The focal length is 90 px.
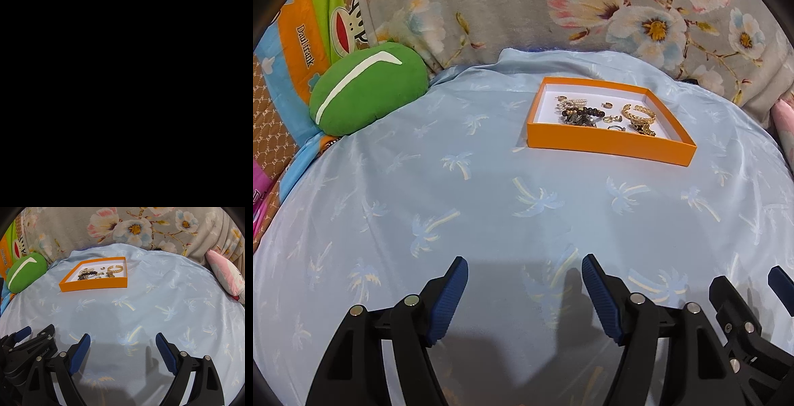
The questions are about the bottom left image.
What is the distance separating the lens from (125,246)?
0.417m

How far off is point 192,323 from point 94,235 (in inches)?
23.05

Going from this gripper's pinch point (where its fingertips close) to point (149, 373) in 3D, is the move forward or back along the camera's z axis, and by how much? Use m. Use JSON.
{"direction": "back", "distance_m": 0.024}

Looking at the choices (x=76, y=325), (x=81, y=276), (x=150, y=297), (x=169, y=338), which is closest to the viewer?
(x=169, y=338)

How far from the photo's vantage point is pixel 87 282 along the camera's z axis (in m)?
0.231

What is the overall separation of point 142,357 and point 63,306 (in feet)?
0.685

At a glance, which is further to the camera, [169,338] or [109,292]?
[109,292]

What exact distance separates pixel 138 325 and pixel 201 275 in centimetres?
48.8

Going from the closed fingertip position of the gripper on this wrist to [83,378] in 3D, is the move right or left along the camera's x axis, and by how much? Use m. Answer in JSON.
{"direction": "left", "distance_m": 0.056}

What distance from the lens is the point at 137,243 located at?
445 mm

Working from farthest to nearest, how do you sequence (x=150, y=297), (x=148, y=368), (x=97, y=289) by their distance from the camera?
1. (x=97, y=289)
2. (x=150, y=297)
3. (x=148, y=368)

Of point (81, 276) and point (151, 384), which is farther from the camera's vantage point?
point (81, 276)

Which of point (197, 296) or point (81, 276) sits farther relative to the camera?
point (81, 276)

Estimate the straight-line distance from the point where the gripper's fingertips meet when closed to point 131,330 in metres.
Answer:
0.030

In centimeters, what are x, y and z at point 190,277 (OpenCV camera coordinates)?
(29.8, -14.5, 32.3)

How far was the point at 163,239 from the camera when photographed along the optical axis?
15.91 inches

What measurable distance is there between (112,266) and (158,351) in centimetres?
33.2

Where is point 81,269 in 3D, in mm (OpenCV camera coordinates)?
(-187, -181, 367)

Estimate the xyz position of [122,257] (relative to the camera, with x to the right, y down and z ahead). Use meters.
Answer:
(-0.002, -0.225, 0.368)

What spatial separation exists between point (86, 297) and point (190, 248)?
0.640m

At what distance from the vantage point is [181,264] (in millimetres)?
397

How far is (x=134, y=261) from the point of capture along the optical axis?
0.367 m

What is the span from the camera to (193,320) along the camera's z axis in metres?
0.164

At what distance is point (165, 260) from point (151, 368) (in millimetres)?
434

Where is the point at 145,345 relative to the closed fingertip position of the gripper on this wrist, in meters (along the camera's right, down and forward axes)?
(0.033, 0.018, 0.008)

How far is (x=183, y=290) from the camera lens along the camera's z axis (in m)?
0.245

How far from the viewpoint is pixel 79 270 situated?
357mm
